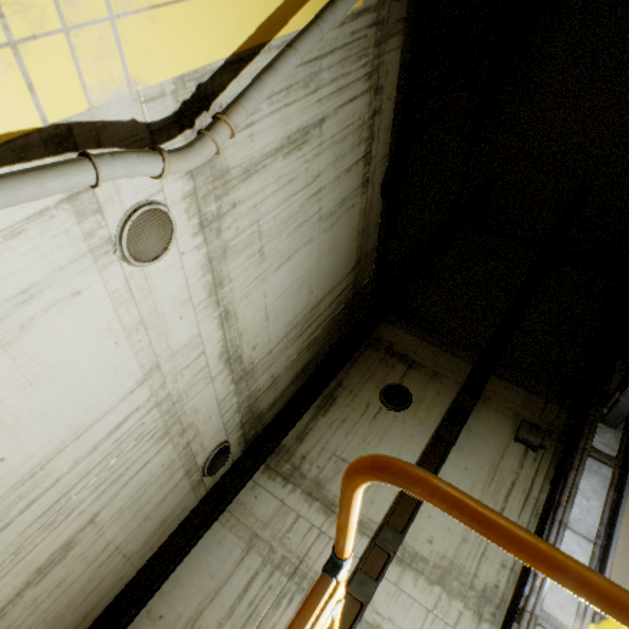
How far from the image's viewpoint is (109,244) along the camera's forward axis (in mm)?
5159

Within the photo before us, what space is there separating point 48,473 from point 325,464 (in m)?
6.16

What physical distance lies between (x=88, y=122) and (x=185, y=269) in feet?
7.77

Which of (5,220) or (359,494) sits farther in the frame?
(5,220)

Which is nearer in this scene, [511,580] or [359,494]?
[359,494]

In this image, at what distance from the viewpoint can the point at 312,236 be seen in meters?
8.99

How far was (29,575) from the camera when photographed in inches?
251

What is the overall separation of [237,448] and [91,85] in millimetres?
7933

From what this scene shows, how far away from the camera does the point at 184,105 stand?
519cm

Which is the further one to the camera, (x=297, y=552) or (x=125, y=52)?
(x=297, y=552)

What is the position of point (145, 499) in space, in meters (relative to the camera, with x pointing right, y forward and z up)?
(-2.93, 8.02, -3.20)

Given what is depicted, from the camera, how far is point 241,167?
21.1ft

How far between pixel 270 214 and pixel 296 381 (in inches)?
204

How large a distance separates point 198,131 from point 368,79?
14.9 feet

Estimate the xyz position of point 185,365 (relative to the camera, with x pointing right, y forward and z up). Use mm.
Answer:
(-2050, 7334, -808)

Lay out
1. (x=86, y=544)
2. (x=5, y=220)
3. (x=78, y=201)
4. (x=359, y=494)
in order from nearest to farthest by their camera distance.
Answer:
1. (x=359, y=494)
2. (x=5, y=220)
3. (x=78, y=201)
4. (x=86, y=544)

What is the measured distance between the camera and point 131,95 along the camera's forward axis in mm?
4608

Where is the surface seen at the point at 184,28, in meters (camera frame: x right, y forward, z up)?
(-1.36, 4.77, 3.00)

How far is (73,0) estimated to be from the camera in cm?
382

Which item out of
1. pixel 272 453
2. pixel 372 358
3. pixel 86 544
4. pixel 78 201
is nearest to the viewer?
pixel 78 201

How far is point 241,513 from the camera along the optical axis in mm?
9852

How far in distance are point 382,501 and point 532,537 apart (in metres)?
9.57

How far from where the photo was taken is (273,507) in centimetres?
994
